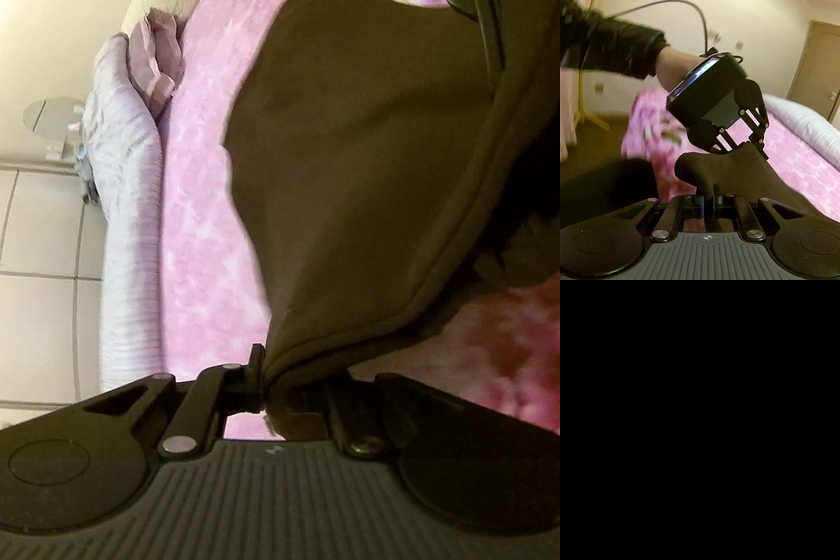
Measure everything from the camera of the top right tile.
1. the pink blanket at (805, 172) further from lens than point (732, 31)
no
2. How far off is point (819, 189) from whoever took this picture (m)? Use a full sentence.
The range from the camera to point (819, 189) is 0.34 m.
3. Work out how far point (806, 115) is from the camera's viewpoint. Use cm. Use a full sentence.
Point (806, 115) appears at a camera distance of 76 cm.
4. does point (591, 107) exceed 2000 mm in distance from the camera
no
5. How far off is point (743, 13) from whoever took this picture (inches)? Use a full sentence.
Point (743, 13) sits 49 in from the camera.
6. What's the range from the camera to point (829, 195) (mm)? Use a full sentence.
In camera coordinates, point (829, 195) has a depth of 321 mm.
